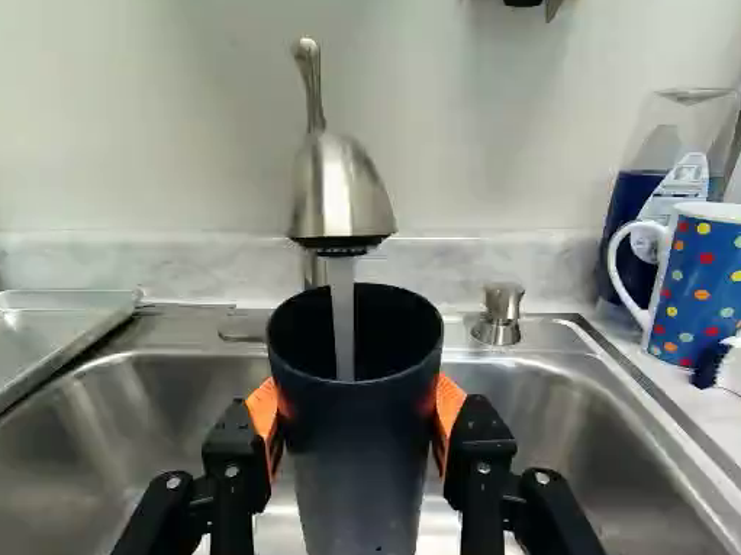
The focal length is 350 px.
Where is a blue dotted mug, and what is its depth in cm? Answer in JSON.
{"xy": [722, 249], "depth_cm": 27.2}
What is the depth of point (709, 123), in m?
0.32
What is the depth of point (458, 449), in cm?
12.9
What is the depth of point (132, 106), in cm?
40.5
